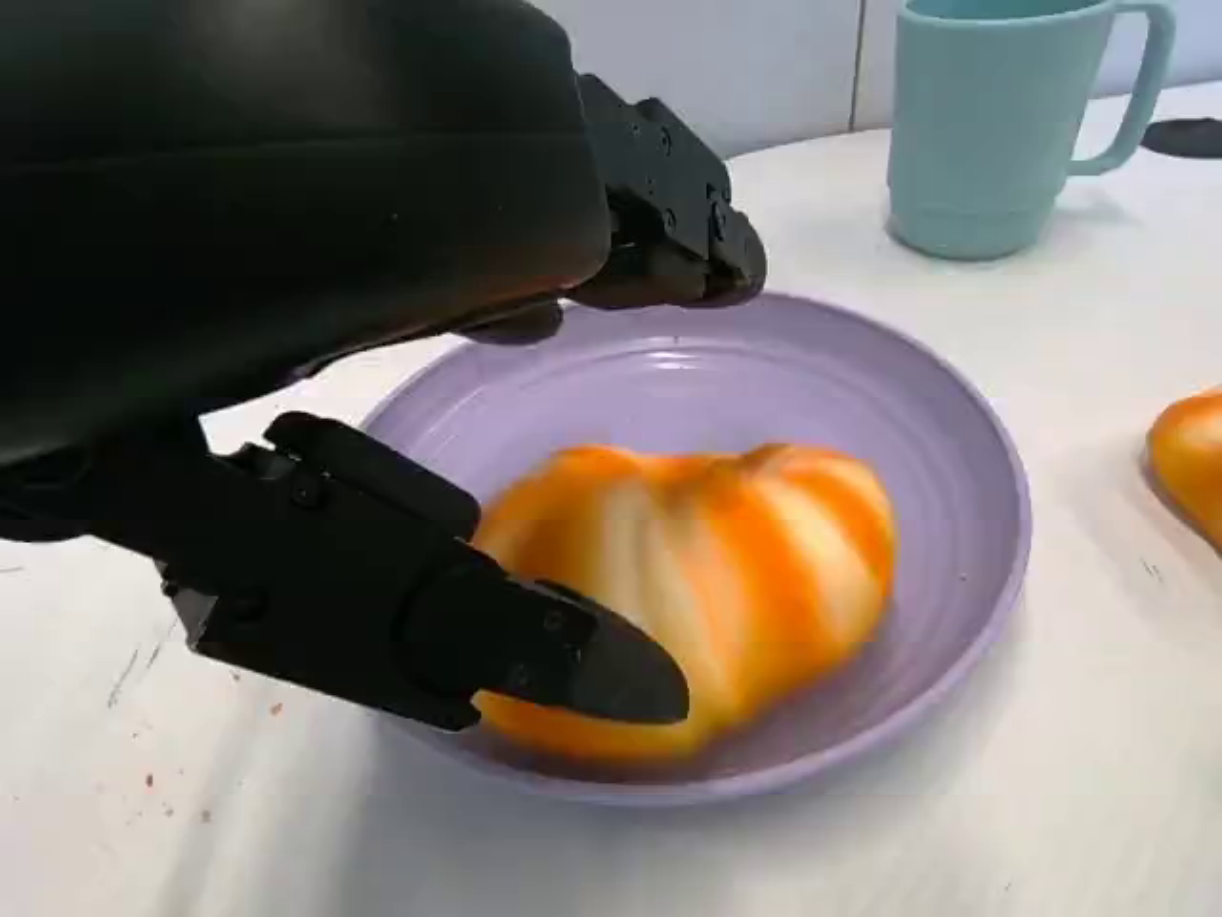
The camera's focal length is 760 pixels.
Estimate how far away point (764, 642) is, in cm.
15.4
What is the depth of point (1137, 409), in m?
0.25
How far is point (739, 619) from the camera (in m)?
0.15
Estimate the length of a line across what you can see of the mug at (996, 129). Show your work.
Actual span: about 10.4 cm
Endpoints: (894, 129), (1142, 129)
Apparent span = 1142 - 894 = 248 px
